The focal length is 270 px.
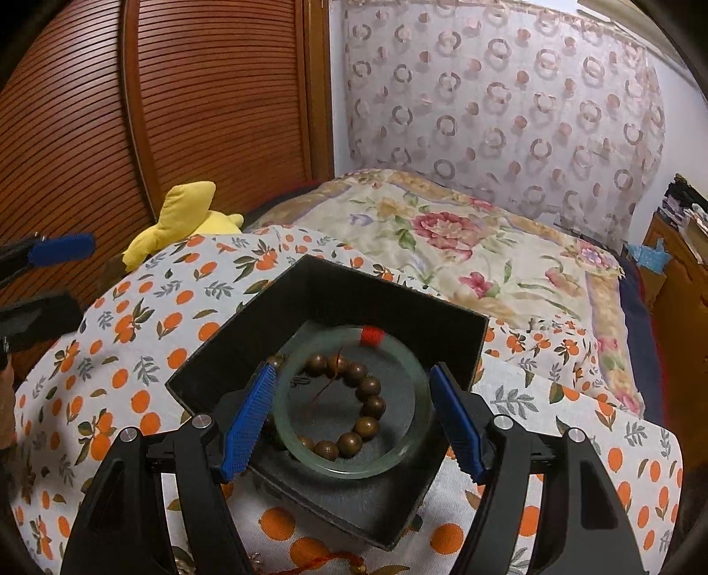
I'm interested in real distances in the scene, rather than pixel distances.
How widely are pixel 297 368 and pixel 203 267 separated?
0.229m

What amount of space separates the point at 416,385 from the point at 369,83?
6.940ft

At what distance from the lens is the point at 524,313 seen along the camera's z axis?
1.920ft

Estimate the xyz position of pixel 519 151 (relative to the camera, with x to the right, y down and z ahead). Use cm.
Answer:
(105.8, -93.6, 130.7)

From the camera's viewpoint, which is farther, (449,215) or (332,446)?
(449,215)

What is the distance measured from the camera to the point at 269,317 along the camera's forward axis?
17.2 cm

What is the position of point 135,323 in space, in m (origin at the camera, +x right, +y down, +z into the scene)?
(-0.225, 0.025, 0.216)

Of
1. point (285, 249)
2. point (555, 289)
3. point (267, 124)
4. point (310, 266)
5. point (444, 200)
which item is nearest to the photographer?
point (310, 266)

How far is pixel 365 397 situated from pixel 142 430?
167 mm

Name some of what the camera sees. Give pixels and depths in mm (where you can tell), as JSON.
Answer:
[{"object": "black box", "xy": [247, 327], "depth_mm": 156}, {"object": "wooden bead bracelet", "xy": [354, 398]}]

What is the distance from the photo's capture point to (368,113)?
168.3cm

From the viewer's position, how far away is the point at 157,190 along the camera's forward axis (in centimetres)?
58.9

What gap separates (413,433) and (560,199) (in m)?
1.933

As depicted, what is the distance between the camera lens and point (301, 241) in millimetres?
597

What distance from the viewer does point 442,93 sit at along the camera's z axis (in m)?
1.332

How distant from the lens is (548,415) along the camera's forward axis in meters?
0.144

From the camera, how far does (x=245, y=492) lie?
11.9 cm

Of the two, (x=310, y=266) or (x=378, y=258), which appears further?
(x=378, y=258)
